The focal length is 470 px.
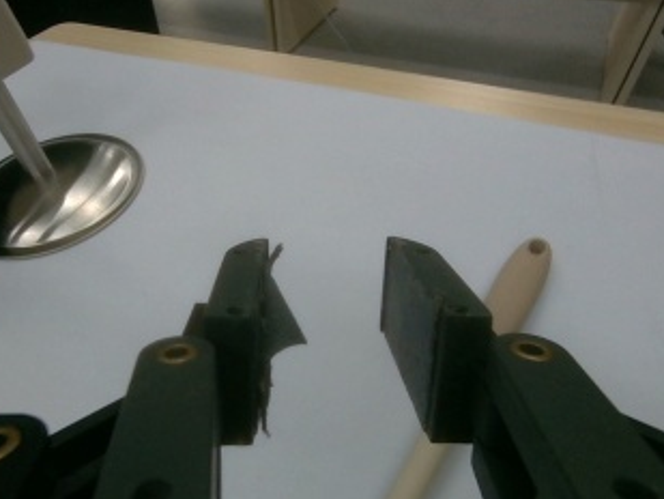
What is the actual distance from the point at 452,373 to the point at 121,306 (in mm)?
250

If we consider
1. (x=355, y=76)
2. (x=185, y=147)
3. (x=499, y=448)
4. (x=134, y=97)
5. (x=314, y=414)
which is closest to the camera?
(x=499, y=448)

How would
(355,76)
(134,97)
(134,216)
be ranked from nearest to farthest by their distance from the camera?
(134,216) → (134,97) → (355,76)

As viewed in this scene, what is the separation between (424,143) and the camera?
37.9cm

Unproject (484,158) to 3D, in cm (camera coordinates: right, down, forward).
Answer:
(11.4, -6.9, 36.5)

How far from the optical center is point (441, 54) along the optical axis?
186.2cm

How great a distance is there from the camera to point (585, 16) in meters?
2.038

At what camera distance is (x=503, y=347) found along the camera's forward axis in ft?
0.246

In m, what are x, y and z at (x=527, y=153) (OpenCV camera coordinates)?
(0.147, -0.073, 0.368)

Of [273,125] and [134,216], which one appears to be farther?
[273,125]

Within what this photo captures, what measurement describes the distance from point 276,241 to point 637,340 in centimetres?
20.9

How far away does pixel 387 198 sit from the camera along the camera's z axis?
33.7 centimetres

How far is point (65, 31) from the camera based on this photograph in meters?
0.593

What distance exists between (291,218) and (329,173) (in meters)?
0.054

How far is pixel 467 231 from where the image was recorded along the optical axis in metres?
0.315

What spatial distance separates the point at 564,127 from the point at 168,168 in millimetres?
318

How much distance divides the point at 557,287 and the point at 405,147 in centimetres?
15.5

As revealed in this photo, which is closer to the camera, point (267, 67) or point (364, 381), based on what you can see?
point (364, 381)

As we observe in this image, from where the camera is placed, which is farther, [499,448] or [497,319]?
[497,319]

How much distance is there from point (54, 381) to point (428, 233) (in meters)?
0.242

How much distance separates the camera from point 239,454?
0.221 meters

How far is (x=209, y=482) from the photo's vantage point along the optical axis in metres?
0.048

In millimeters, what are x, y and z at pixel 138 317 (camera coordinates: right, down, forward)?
(-116, 41, 271)
